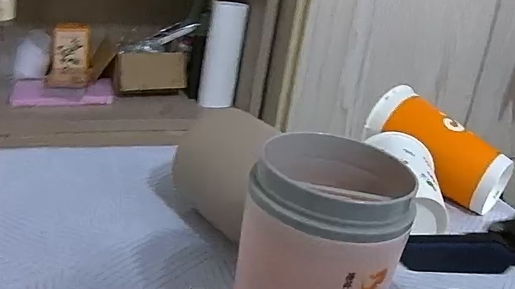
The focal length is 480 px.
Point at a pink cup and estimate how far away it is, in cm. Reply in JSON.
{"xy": [331, 205], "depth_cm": 14.7}
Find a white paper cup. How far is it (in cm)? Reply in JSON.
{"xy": [437, 220], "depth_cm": 33.5}
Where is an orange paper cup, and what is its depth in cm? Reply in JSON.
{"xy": [473, 171], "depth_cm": 41.2}
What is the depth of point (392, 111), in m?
0.449
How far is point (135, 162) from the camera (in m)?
0.381
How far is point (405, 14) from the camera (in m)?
0.721
